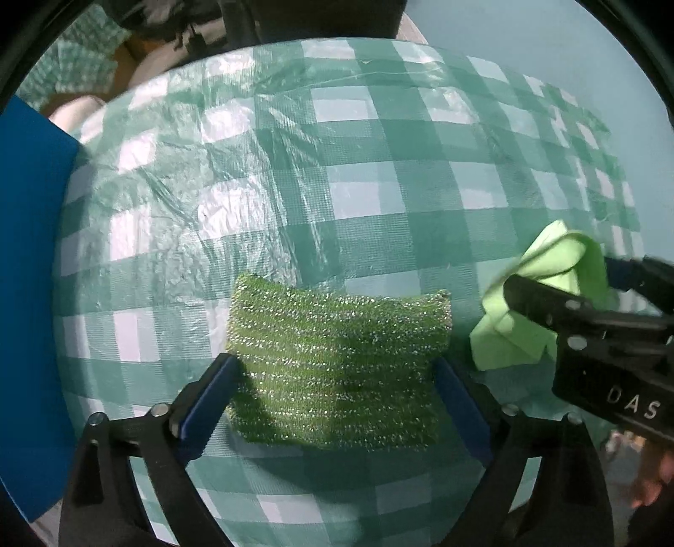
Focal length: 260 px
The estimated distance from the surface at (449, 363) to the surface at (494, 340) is 0.032 meters.
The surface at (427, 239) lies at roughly 0.112 meters from the camera.
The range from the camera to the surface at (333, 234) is 0.111 meters.
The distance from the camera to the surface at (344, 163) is 0.113 meters.
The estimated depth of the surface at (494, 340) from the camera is 0.106 meters.
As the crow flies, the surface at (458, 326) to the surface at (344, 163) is 0.094 meters.
